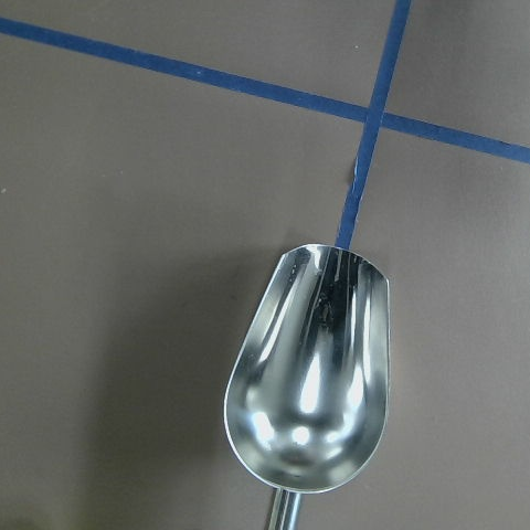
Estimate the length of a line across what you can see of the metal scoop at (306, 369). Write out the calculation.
True size: about 14.9 cm
Endpoints: (306, 245), (306, 491)
Size in pixels = 491 - 245 = 246 px
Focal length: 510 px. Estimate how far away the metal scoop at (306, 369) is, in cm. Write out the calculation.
Distance from the camera = focal length * true size / size in pixels = 510 * 14.9 / 246 = 30.9 cm
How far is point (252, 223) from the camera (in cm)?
34.1
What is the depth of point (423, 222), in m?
0.344
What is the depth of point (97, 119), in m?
0.335
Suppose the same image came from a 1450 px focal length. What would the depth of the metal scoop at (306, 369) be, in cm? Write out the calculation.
Distance from the camera = focal length * true size / size in pixels = 1450 * 14.9 / 246 = 87.8 cm
